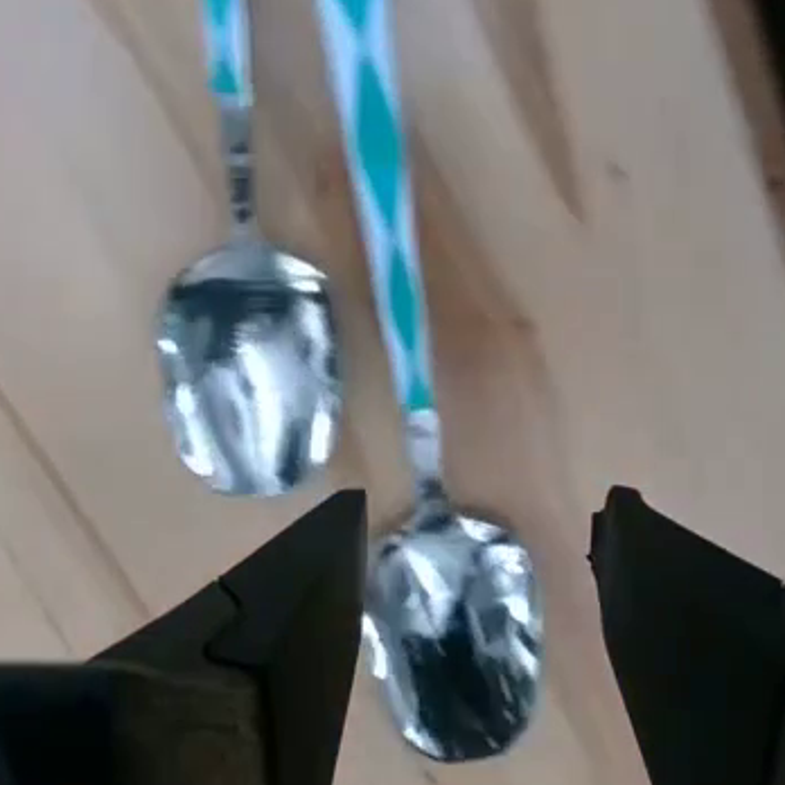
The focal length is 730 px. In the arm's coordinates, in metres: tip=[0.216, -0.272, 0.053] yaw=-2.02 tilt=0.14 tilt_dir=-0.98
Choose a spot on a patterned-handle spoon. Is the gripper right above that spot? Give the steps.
Patterned-handle spoon: at (450, 621)
Where the gripper would land: (444, 426)
Offset right in the image ≈ 0.002 m
Offset up in the image ≈ -0.043 m
Image right, in the arm's axes = (cos(yaw), sin(yaw)) = (cos(-2.02), sin(-2.02)) = (-0.434, -0.901)
Image up, in the arm's axes = (-sin(yaw), cos(yaw)) = (0.901, -0.434)
Move = offset right × image right + offset up × image up = 0.002 × (-0.434, -0.901) + (-0.043) × (0.901, -0.434) = (-0.040, 0.017) m
New position = tip + move = (0.216, -0.272) + (-0.040, 0.017) = (0.176, -0.255) m
Distance to move = √((-0.040)² + 0.017²) = 0.043 m
Lined up (within 0.02 m)? 0.043 ≥ 0.02, so no
